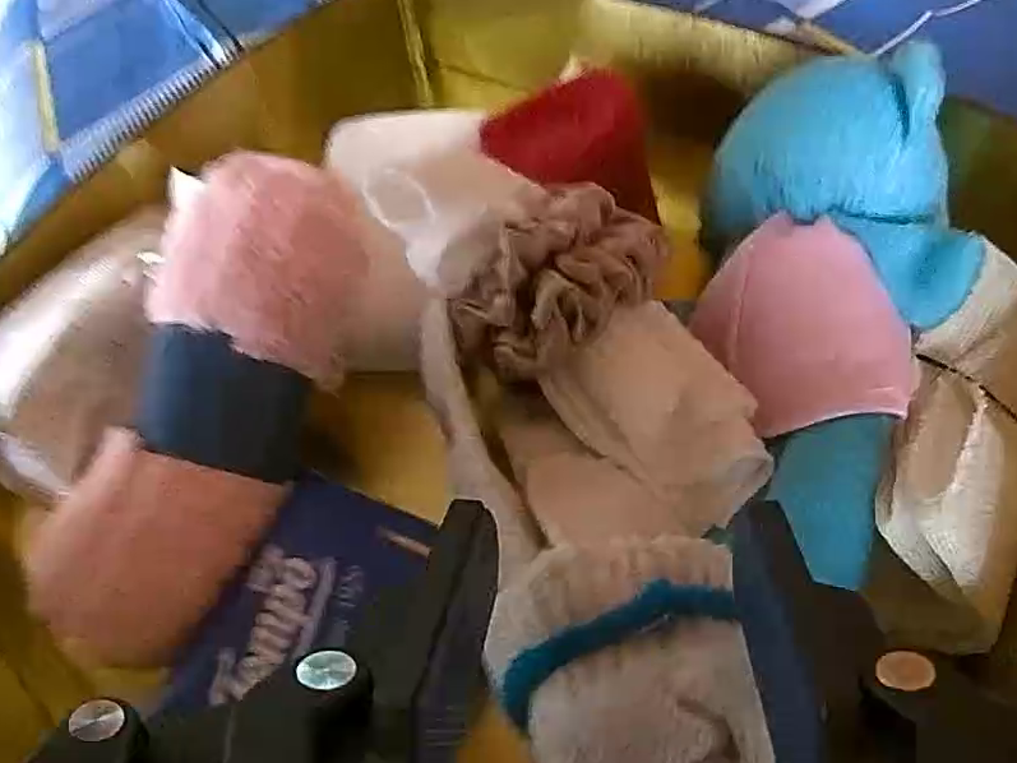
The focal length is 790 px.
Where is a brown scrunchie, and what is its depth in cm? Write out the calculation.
Position in the image: (583, 258)
Edges: (460, 346), (638, 216)
Size in pixels = √((638 − 460)² + (346 − 216)²) = 220 px
True size ≈ 5.0 cm
Depth = focal length × true size / size in pixels = 790 × 5.0 / 220 = 18.0 cm
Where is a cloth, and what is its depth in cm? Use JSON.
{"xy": [796, 315], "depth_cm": 18.1}
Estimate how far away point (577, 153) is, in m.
0.216
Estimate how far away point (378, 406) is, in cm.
21.1
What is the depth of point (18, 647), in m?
0.159
